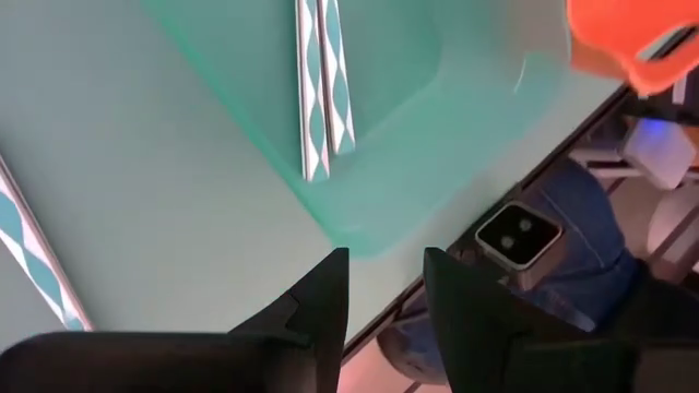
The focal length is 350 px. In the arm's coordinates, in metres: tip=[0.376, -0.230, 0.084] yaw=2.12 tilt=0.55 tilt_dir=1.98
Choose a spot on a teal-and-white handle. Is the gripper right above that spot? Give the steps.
Teal-and-white handle: pixel (23, 239)
Spot straight below the gripper: (274, 170)
Error right in the picture ≈ -0.105 m
Error up in the picture ≈ -0.006 m
Picture right, in the arm's axes = (cos(yaw), sin(yaw)) = (cos(2.12), sin(2.12)) = (-0.522, 0.853)
Picture up, in the arm's axes = (-sin(yaw), cos(yaw)) = (-0.853, -0.522)
Move = error right · picture right + error up · picture up = -0.105 · (-0.522, 0.853) + (-0.006) · (-0.853, -0.522) = (0.060, -0.086) m
Target = tip + move = (0.376, -0.230) + (0.060, -0.086) = (0.436, -0.316) m
Distance to move = √(0.060² + (-0.086)²) = 0.105 m
Lined up (within 0.02 m)? 0.105 ≥ 0.02, so no
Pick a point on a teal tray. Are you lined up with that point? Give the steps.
Teal tray: pixel (448, 97)
Spot straight below the gripper: (274, 170)
Error right in the picture ≈ 0.112 m
Error up in the picture ≈ 0.031 m
Picture right, in the arm's axes = (cos(yaw), sin(yaw)) = (cos(2.12), sin(2.12)) = (-0.522, 0.853)
Picture up, in the arm's axes = (-sin(yaw), cos(yaw)) = (-0.853, -0.522)
Move = error right · picture right + error up · picture up = 0.112 · (-0.522, 0.853) + 0.031 · (-0.853, -0.522) = (-0.085, 0.079) m
Target = tip + move = (0.376, -0.230) + (-0.085, 0.079) = (0.291, -0.151) m
Distance to move = √((-0.085)² + 0.079²) = 0.116 m
Lined up (within 0.02 m)? 0.116 ≥ 0.02, so no
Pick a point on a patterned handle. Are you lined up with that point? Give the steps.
Patterned handle: pixel (314, 138)
Spot straight below the gripper: (274, 170)
Error right in the picture ≈ 0.017 m
Error up in the picture ≈ 0.019 m
Picture right, in the arm's axes = (cos(yaw), sin(yaw)) = (cos(2.12), sin(2.12)) = (-0.522, 0.853)
Picture up, in the arm's axes = (-sin(yaw), cos(yaw)) = (-0.853, -0.522)
Move = error right · picture right + error up · picture up = 0.017 · (-0.522, 0.853) + 0.019 · (-0.853, -0.522) = (-0.025, 0.005) m
Target = tip + move = (0.376, -0.230) + (-0.025, 0.005) = (0.351, -0.225) m
Distance to move = √((-0.025)² + 0.005²) = 0.025 m
Lined up (within 0.02 m)? 0.025 ≥ 0.02, so no
